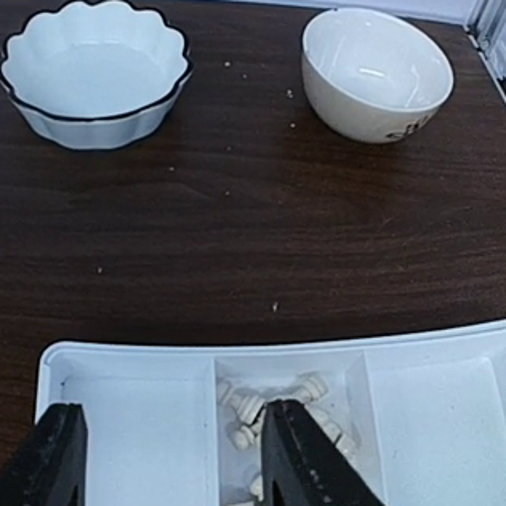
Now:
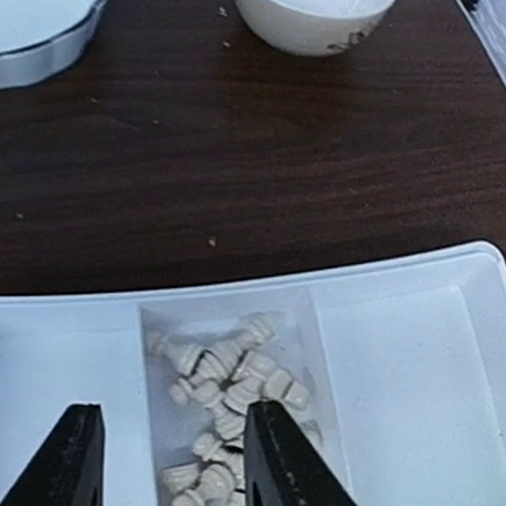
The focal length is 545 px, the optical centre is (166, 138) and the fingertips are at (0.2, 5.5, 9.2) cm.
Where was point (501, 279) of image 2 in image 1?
out of view
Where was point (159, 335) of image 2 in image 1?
[227, 387]
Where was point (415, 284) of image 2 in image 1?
[452, 354]
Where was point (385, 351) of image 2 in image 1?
[421, 412]
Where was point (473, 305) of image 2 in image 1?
[501, 375]
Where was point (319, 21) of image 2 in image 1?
[380, 113]
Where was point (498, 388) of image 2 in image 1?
out of view
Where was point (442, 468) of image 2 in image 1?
out of view
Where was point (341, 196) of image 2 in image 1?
[390, 272]
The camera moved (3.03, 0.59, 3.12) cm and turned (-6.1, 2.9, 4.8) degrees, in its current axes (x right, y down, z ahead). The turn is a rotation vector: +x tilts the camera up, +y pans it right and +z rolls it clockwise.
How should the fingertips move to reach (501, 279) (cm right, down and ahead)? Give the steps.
In image 1: out of view, so can't triangulate
Depth by eye ≈ 23.3 cm
Right of the camera ≈ 17.0 cm
Down from the camera ≈ 7.1 cm
From the fingertips = (right, down, depth) − fingertips = (17.0, 7.1, 23.3) − (0.2, 5.5, 9.2) = (16.8, 1.6, 14.1) cm
Between the fingers? no
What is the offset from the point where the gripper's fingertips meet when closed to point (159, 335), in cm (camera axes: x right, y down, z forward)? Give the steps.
In image 1: (227, 387)
Lens distortion: too large to triangulate
Depth by eye ≈ 24.4 cm
Right of the camera ≈ -0.3 cm
Down from the camera ≈ 9.2 cm
From the fingertips = (right, down, depth) − fingertips = (-0.3, 9.2, 24.4) − (0.2, 5.5, 9.2) = (-0.5, 3.7, 15.2) cm
Between the fingers? no
